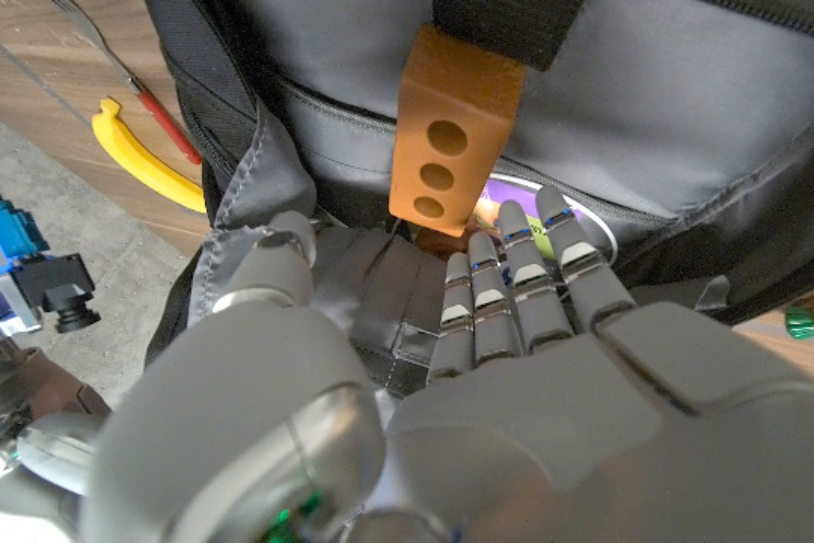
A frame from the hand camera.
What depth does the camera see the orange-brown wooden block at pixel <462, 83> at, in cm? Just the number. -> 15
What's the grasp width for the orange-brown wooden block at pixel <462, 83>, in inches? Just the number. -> 2
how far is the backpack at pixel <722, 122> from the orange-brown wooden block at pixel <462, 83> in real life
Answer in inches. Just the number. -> 5
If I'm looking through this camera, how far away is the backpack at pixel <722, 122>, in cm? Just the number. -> 15
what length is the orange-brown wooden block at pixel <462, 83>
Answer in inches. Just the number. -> 4
